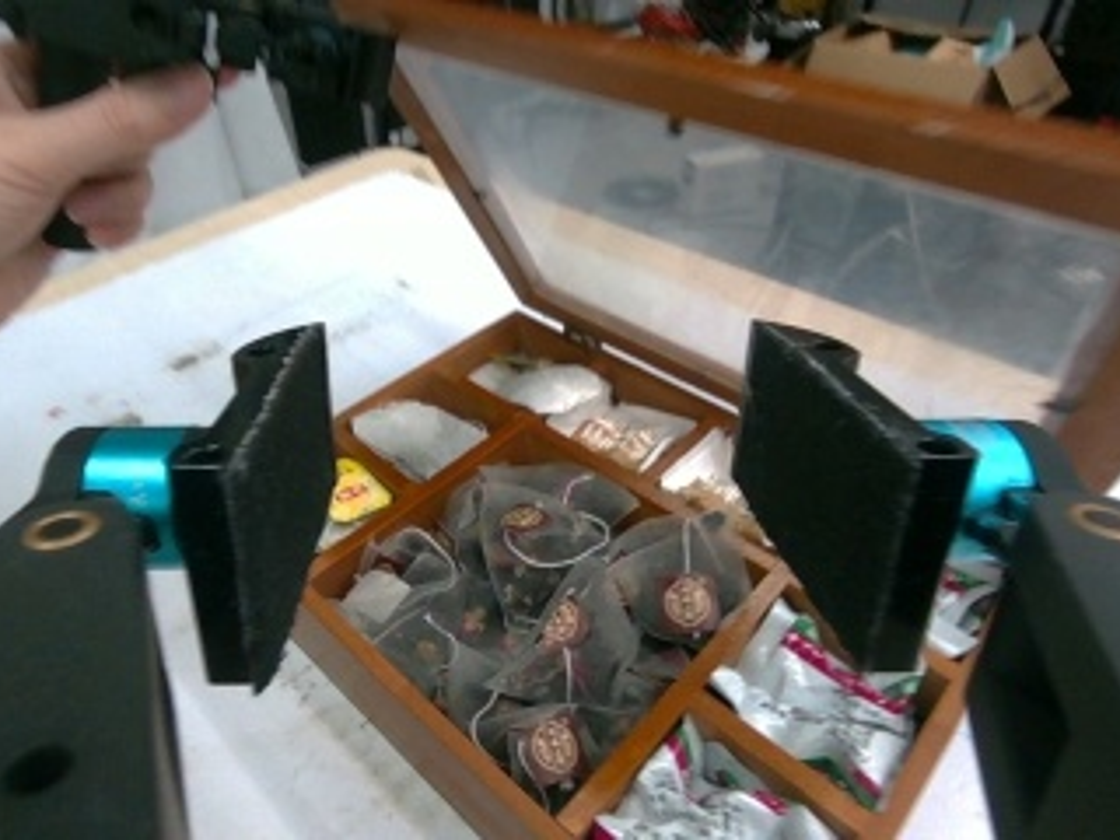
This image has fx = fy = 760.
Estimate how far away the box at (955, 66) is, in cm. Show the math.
Physical size ~ 70.5 cm
Opposite edges: (811, 49), (1061, 79)
Size in the image = sqrt((1061 - 811)**2 + (79 - 49)**2) = 252 px
Distance from the camera = focal length * physical size / size in the image = 760 * 70.5 / 252 = 212.6 cm
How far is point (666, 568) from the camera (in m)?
0.272
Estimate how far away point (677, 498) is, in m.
0.301
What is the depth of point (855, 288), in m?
0.210
